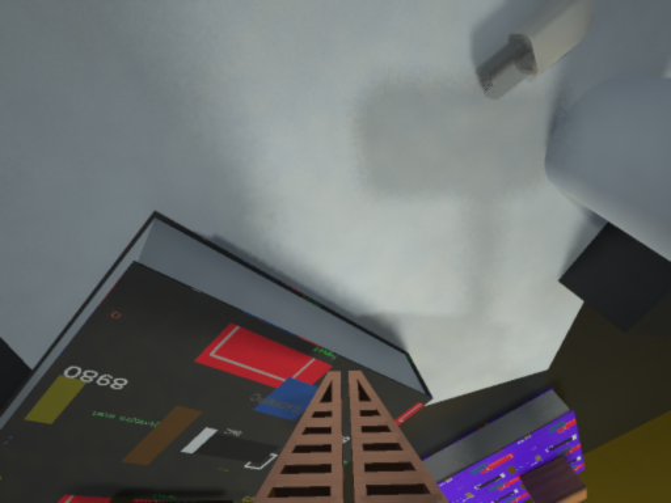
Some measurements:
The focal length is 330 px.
Q1. Teleop check — nudging the hand 20 centimeters forward, would it still be short of the block located at [553, 484]? Yes or no?
A1. No

Q2. How far does the hand need to go straight ahead to be even with the book located at [506, 452]? Use a full sentence.
A2. Ignoring sideways offset, the book located at [506, 452] is ahead of the fingertips along the gripper's pointing direction by 7.5 centimeters.

Q3. Shift needed to aim at the book located at [184, 380], excluding any forward motion? Use a full sentence.
A3. Lining up the fingers on the book located at [184, 380] means moving them 5.9 centimeters left and 0.6 centimeters up.

Q4. Along the tool's pointing axis, how far past the tip is the block located at [624, 283]? Use a full sentence.
A4. Projected onto the approach axis, the distance from the fingertips to the block located at [624, 283] comes to 5.7 centimeters.

Q5. Measured only along the gripper's pointing direction, how far away from the fingertips is the plug? Use a full sentence.
A5. Projected onto the approach axis, the distance from the fingertips to the plug comes to 4.4 centimeters.

